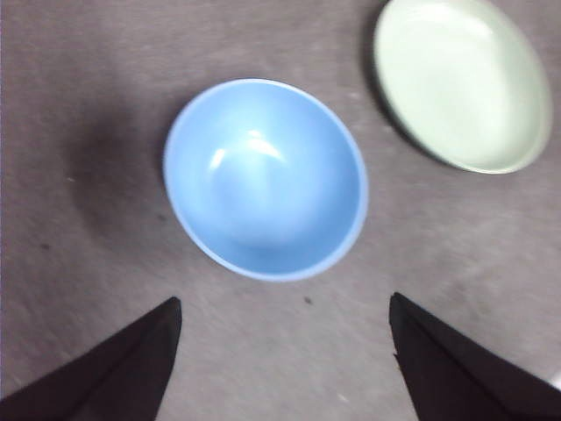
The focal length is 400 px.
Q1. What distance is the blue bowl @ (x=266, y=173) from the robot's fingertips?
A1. 198mm

